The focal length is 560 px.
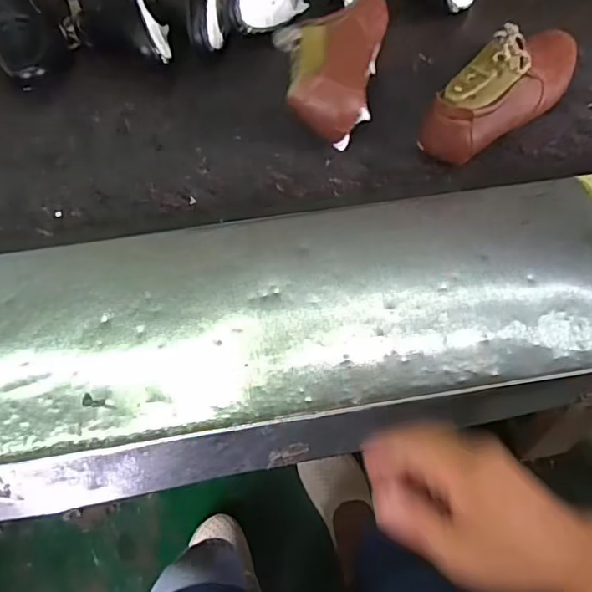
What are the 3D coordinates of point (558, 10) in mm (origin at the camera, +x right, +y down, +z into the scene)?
(413, -447, 901)

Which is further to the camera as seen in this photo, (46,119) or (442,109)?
(46,119)

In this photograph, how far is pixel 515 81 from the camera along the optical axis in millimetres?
655

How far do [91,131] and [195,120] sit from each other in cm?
13.3

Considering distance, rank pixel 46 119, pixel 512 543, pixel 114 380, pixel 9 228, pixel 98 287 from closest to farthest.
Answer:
pixel 512 543 → pixel 114 380 → pixel 98 287 → pixel 9 228 → pixel 46 119

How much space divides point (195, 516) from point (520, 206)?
828mm

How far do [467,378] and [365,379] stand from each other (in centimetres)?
8.5

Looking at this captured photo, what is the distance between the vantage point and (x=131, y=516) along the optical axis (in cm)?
106.7

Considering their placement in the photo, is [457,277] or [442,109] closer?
[457,277]

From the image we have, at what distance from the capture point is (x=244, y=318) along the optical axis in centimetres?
50.4

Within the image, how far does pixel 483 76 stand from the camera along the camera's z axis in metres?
0.63

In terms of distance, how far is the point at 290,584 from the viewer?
3.152 ft

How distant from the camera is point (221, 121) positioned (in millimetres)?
738

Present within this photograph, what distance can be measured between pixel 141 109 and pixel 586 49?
2.078 ft

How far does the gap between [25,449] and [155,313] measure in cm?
15.4

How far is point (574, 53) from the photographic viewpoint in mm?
736

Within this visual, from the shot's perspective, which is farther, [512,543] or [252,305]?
[252,305]

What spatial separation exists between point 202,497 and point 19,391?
693 mm

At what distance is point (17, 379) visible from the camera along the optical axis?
474mm

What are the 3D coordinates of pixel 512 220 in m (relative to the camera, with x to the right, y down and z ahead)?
(0.218, -0.076, 0.570)

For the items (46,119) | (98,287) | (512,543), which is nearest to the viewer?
(512,543)

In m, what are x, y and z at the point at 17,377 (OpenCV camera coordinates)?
(-0.239, 0.070, 0.474)

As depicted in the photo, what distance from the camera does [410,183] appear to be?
661 mm
